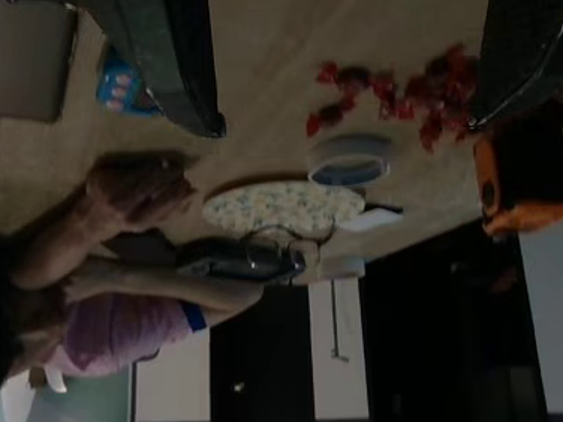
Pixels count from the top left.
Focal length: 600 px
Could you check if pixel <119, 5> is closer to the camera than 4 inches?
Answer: yes
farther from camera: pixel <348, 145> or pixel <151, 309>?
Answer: pixel <151, 309>
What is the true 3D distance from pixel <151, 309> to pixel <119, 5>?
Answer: 37.4 inches
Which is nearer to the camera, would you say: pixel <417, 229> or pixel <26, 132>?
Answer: pixel <26, 132>
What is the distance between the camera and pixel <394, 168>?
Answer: 24.4 inches
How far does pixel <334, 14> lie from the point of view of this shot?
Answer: 14.5 inches
